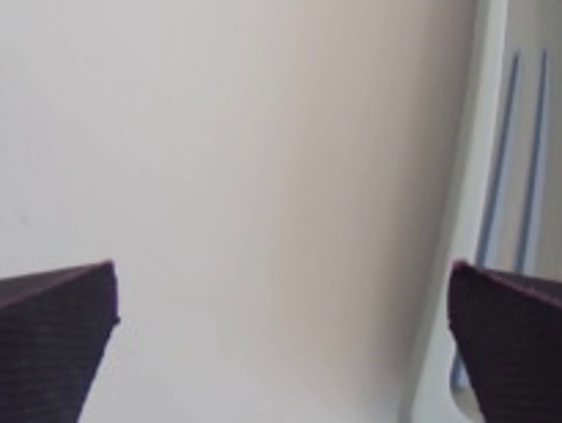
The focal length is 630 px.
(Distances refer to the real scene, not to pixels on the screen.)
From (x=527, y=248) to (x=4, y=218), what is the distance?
0.221 m

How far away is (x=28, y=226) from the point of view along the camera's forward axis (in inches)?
9.10

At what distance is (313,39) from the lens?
0.289 metres

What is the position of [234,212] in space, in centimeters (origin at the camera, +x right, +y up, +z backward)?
(-1.9, -0.1, -24.9)

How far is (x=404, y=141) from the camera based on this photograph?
276 mm

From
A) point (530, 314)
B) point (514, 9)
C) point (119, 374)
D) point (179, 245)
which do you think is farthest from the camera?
point (514, 9)

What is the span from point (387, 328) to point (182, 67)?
142 mm

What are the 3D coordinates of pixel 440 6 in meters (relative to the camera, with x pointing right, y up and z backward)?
(0.085, 0.107, -0.312)

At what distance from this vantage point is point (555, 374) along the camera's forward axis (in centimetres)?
7.5

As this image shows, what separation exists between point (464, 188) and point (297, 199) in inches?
2.73

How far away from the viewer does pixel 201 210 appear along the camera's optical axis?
0.247 metres

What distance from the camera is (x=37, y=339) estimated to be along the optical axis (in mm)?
81

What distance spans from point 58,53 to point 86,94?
26 millimetres

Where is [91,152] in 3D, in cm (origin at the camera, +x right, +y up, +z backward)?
(-7.8, 2.3, -24.8)

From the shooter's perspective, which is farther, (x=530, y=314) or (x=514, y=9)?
(x=514, y=9)

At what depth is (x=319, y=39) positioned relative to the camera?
0.949 feet

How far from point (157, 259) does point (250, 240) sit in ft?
0.122

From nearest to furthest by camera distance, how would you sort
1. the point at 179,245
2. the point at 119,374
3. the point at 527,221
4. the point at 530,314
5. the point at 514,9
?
the point at 530,314, the point at 119,374, the point at 179,245, the point at 527,221, the point at 514,9

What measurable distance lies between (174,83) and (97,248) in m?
0.081

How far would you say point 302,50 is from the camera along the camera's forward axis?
0.933 ft

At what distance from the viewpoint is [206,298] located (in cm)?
23.4

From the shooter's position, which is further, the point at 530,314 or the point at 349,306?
the point at 349,306
